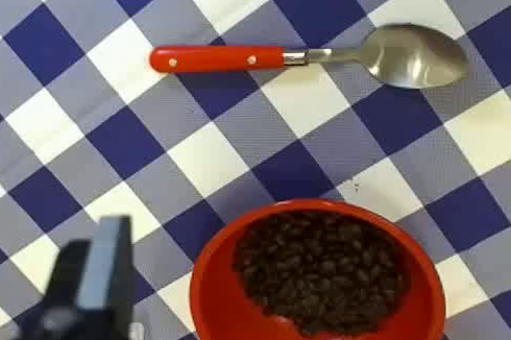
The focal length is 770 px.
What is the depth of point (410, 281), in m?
0.509
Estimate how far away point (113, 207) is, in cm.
55.4
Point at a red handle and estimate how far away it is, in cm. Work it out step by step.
Location: (177, 59)
Endpoints: (149, 59), (283, 59)
Span in the image = 283 - 149 = 134 px
Physical span ~ 8.4 cm
Distance = focal length * physical span / span in the image = 770 * 8.4 / 134 = 48.3 cm
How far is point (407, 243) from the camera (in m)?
0.465
